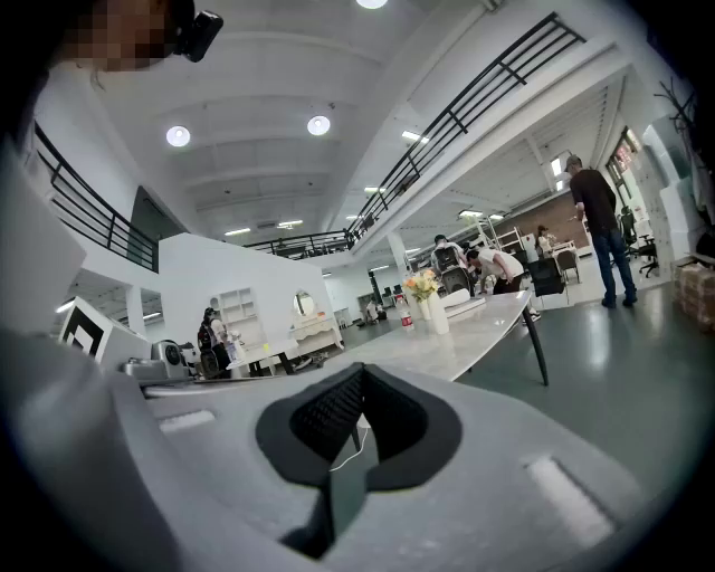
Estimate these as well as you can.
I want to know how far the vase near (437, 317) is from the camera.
746 millimetres
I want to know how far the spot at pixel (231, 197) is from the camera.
5283 millimetres
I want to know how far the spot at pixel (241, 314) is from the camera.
3220 millimetres
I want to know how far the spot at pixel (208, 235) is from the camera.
6436 millimetres
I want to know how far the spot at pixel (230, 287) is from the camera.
3196 millimetres
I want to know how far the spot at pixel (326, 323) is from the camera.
3743 millimetres
